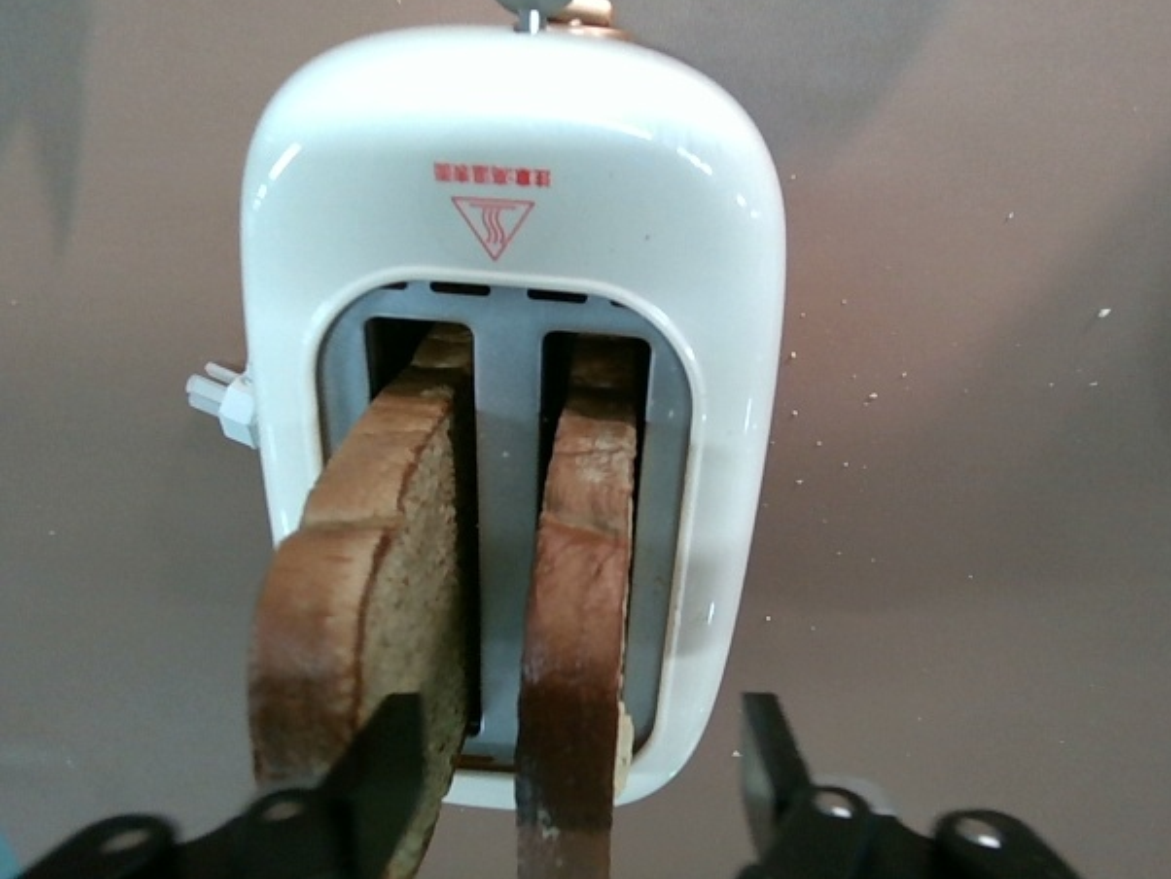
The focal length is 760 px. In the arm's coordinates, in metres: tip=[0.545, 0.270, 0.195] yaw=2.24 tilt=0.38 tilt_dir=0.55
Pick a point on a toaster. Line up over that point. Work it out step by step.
Toaster: pixel (514, 175)
Spot straight below the gripper: (581, 722)
Offset right in the picture ≈ -0.013 m
Offset up in the picture ≈ 0.109 m
Picture right, in the arm's axes = (cos(yaw), sin(yaw)) = (cos(2.24), sin(2.24)) = (-0.620, 0.784)
Picture up, in the arm's axes = (-sin(yaw), cos(yaw)) = (-0.784, -0.620)
Move = offset right × picture right + offset up × picture up = -0.013 × (-0.620, 0.784) + 0.109 × (-0.784, -0.620) = (-0.077, -0.078) m
Target = tip + move = (0.545, 0.270) + (-0.077, -0.078) = (0.468, 0.192) m
Distance to move = √((-0.077)² + (-0.078)²) = 0.110 m
Already lined up (within 0.02 m)? 0.110 ≥ 0.02, so no
